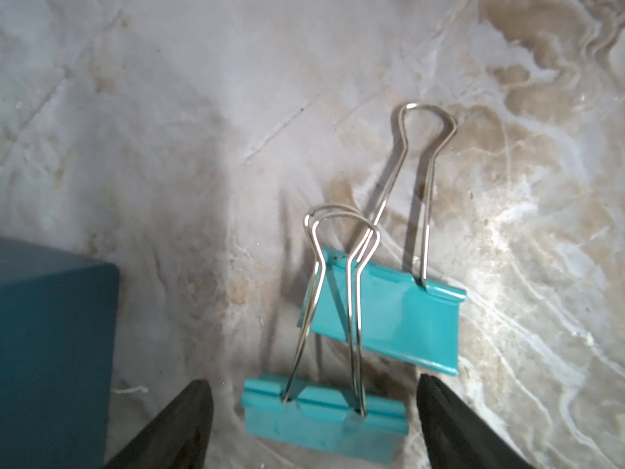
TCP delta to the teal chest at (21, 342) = 8.1 cm to the left / 3.1 cm up / 0.8 cm back
